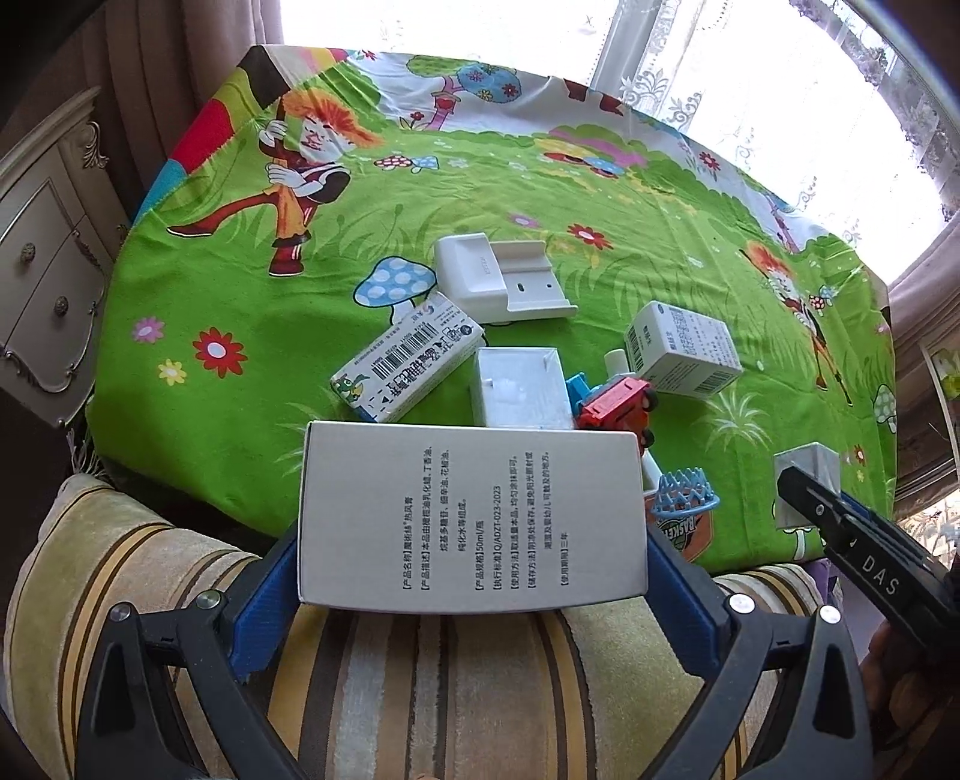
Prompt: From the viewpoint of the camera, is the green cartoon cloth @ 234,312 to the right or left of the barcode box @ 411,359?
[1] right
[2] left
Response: [2] left

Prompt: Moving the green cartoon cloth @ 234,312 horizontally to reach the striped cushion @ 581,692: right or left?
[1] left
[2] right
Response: [2] right

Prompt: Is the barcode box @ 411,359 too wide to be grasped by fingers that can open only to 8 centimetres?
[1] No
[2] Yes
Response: [1] No

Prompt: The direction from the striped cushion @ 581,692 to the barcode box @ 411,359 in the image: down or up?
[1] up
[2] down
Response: [1] up

